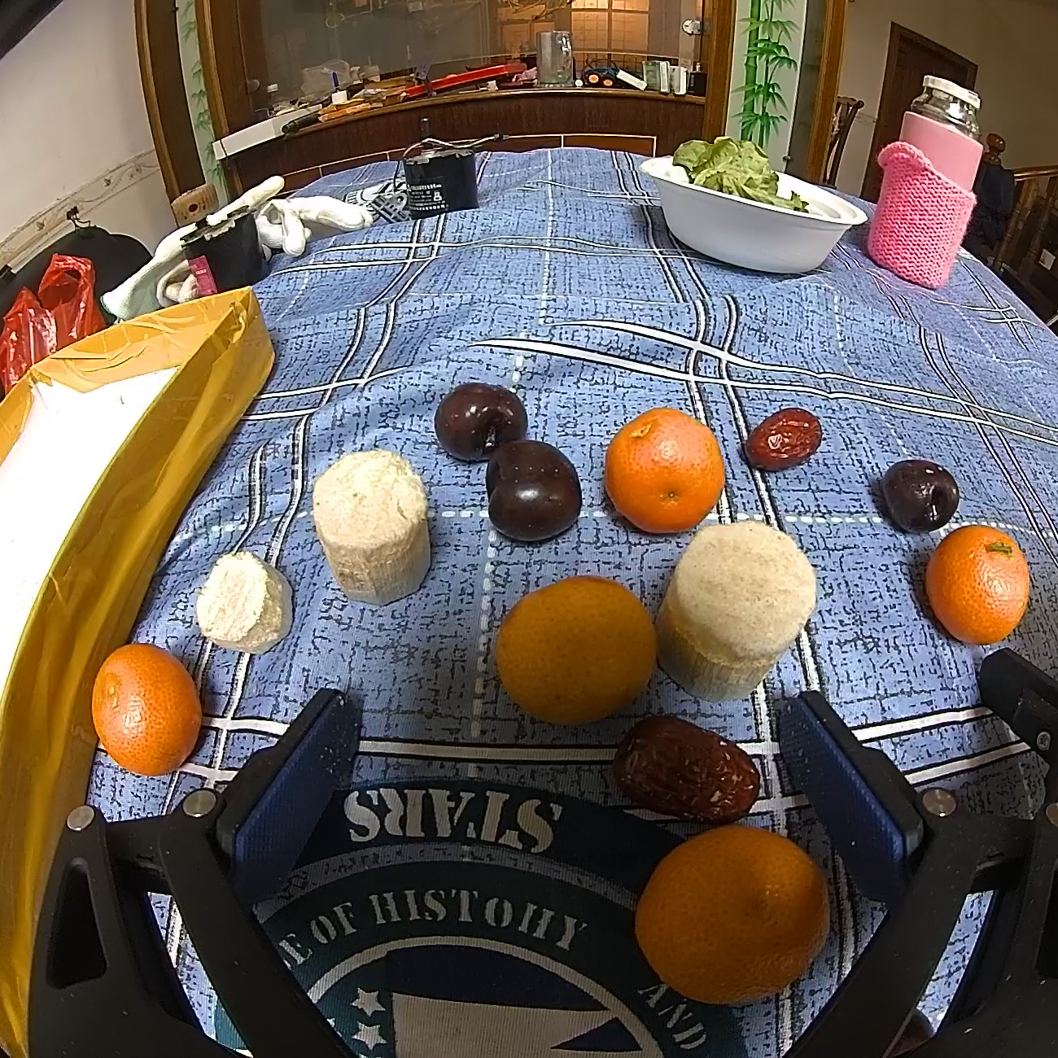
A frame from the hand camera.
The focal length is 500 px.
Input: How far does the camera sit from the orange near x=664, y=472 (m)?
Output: Approx. 0.121 m
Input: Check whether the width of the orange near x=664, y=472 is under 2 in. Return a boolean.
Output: True
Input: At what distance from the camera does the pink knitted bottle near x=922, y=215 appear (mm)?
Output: Approx. 240 mm
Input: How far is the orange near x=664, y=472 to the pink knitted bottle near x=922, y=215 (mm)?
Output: Approx. 354 mm
